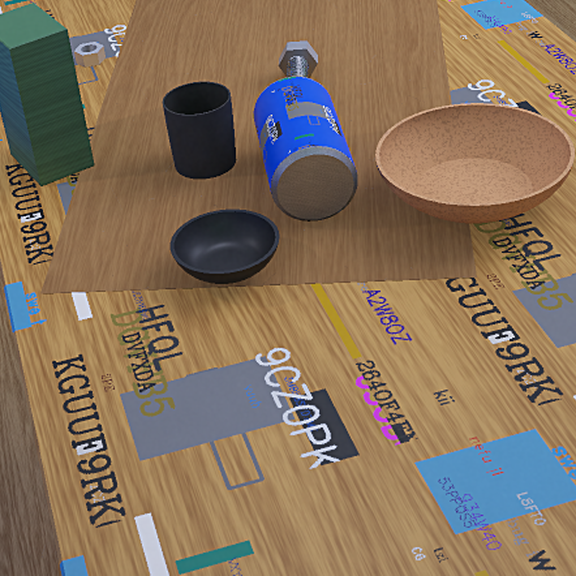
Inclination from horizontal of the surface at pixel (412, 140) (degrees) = 54
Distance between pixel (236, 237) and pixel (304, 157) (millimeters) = 80
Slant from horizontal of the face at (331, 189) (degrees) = 90
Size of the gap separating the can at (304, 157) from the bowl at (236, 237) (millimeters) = 19
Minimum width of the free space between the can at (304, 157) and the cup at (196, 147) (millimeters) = 17
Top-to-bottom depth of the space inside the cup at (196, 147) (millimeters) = 58
